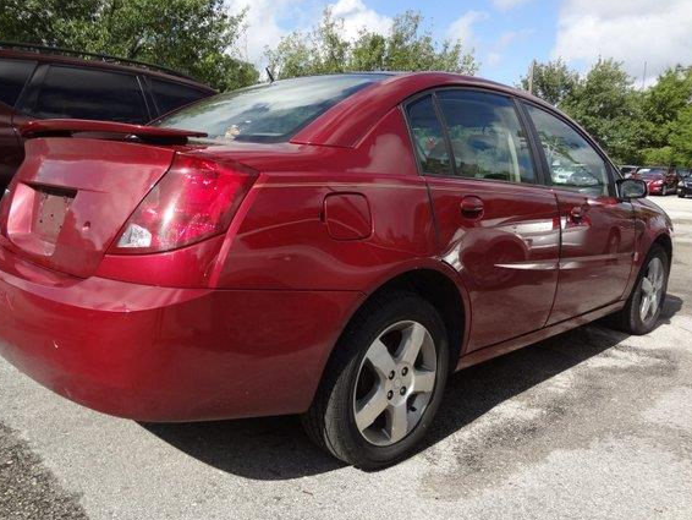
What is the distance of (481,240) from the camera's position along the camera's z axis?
2786 mm

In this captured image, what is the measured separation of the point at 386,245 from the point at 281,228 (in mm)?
474

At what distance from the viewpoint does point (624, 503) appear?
2.42m

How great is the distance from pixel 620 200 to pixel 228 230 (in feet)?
10.3

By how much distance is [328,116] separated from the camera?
249cm

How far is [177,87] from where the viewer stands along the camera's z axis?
5.17m

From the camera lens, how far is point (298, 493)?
2367mm

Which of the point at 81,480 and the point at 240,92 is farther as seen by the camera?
the point at 240,92

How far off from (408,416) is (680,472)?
3.81 feet

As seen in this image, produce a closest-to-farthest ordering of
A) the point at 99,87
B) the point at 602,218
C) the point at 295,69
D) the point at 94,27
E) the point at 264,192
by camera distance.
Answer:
1. the point at 264,192
2. the point at 602,218
3. the point at 99,87
4. the point at 94,27
5. the point at 295,69

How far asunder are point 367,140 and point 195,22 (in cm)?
1229

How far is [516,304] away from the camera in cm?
310

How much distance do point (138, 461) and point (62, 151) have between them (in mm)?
1228

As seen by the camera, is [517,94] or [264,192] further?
[517,94]

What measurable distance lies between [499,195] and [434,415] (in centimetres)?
104

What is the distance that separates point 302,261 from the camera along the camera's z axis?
6.79 feet

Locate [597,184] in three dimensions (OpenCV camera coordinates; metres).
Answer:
(1.58, -0.48, 4.05)

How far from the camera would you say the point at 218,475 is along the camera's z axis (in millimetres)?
2455

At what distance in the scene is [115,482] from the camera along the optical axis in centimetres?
235

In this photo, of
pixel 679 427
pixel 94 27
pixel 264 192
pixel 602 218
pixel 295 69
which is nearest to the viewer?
pixel 264 192

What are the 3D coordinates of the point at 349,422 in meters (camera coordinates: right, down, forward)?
(0.01, 0.61, 2.39)

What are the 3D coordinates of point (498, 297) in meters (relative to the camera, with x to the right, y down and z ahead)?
(0.70, 0.18, 2.96)

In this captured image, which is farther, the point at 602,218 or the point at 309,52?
the point at 309,52
